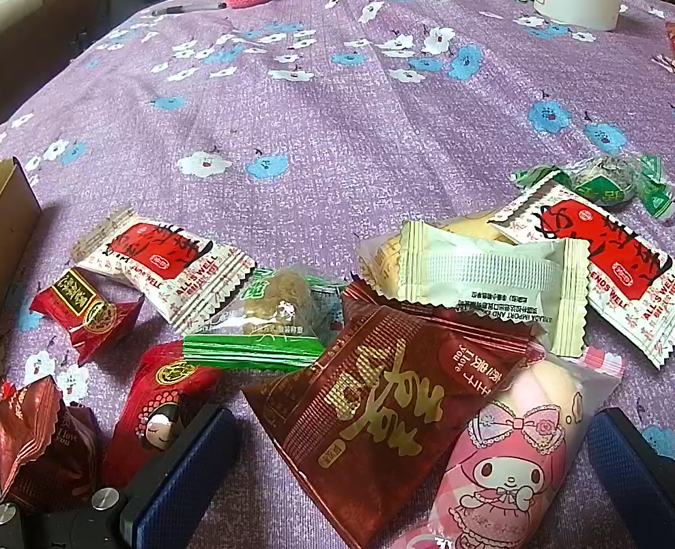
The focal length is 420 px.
### Give me the range from the camera to the spot at pixel (172, 296). In centimetres, please.
Approx. 13.7 cm

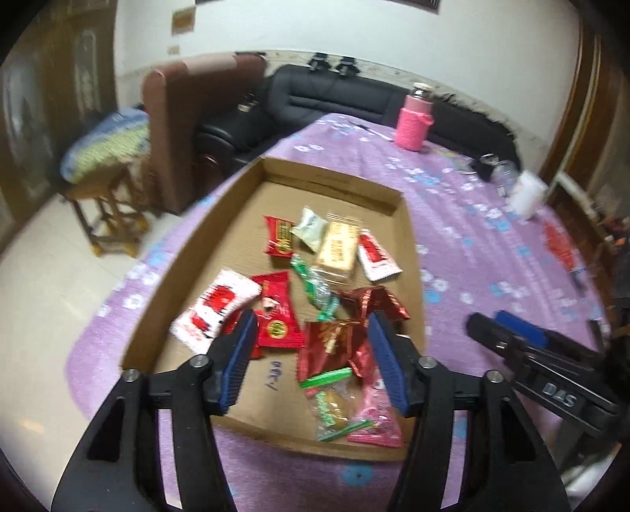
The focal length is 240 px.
### Give me the range from the camera to the spot at pixel (228, 277). In centimetres, please.
Approx. 20.1 cm

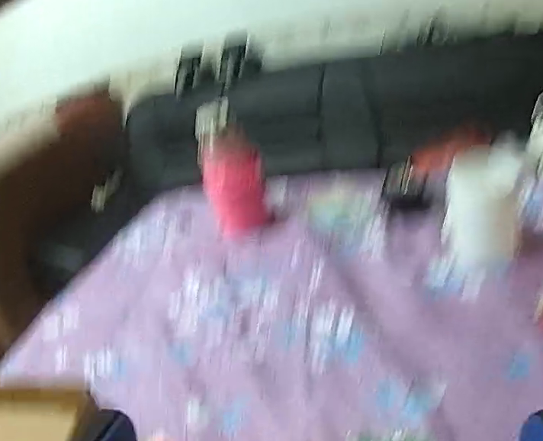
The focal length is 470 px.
### Give me the range from the camera to the spot at pixel (529, 81). In centimetres, please.
Approx. 133.8 cm

